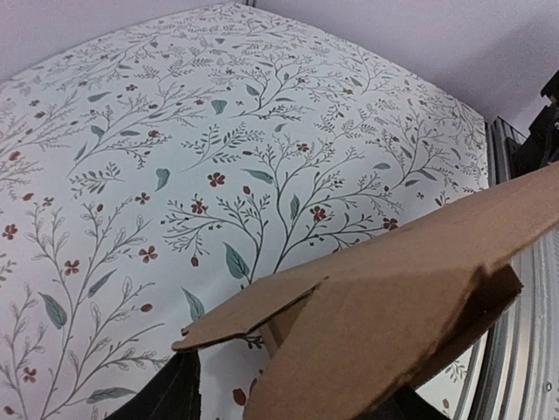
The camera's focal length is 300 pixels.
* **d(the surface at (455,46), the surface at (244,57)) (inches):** 19
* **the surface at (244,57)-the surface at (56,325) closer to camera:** surface at (56,325)
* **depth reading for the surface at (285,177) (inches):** 11
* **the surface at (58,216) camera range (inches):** 8
